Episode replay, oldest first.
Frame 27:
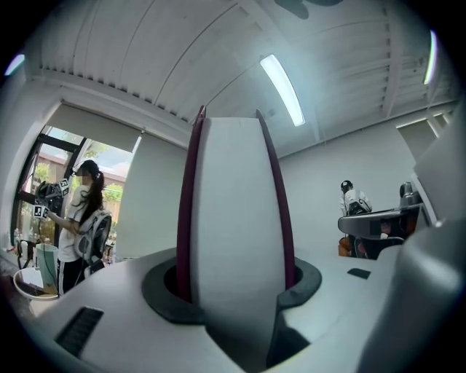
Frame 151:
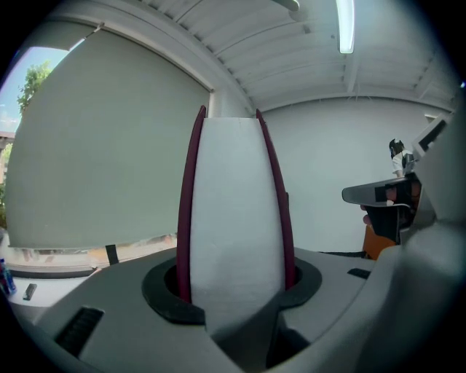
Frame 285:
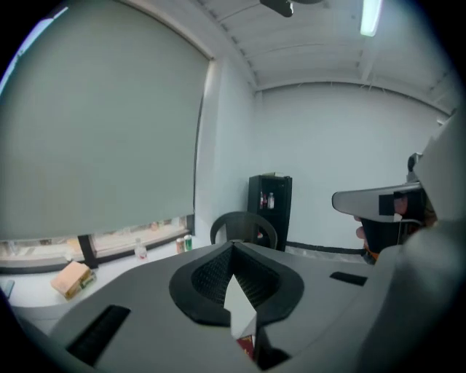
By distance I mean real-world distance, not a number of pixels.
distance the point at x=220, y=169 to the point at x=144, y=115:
2.6 feet
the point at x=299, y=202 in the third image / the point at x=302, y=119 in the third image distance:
4.2 feet
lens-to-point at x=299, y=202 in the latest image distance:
4.7 feet
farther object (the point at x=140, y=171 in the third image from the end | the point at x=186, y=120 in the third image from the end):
The point at x=186, y=120 in the third image from the end
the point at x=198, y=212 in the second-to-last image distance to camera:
0.3 feet
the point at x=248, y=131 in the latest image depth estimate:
5.2 feet
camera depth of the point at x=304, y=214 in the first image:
6.8 feet
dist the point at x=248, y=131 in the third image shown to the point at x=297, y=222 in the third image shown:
5.1 feet
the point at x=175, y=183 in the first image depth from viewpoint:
5.7 feet
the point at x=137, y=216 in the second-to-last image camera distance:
2.1 feet
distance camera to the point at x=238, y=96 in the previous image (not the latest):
5.3 feet
